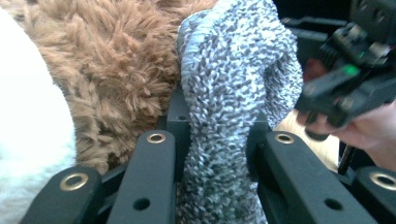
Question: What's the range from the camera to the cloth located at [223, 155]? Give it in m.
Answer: 0.077

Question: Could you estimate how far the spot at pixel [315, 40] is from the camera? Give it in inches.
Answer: 7.1

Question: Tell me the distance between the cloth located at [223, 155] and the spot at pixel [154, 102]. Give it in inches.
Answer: 2.0

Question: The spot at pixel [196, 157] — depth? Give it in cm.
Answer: 8.0

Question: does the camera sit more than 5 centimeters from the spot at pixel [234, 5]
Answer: yes

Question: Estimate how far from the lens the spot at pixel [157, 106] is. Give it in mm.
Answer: 115

